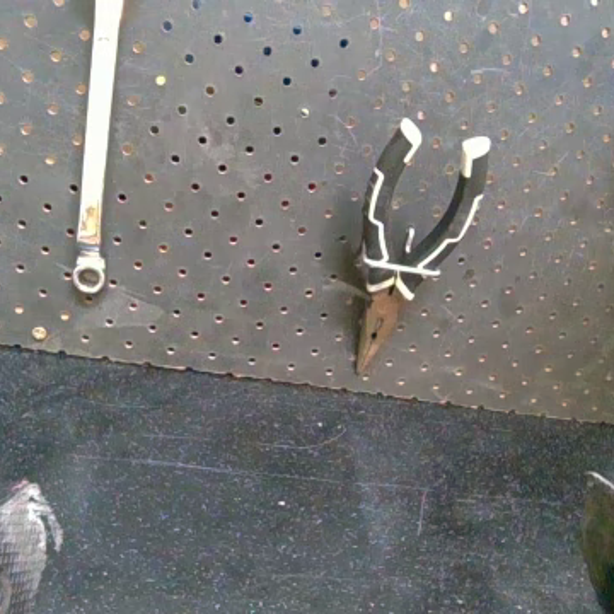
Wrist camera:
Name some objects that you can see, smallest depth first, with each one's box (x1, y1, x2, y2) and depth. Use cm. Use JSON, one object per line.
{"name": "black handled pliers", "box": [356, 118, 491, 375], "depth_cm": 32.9}
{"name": "silver metal wrench", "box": [72, 0, 125, 295], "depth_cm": 32.9}

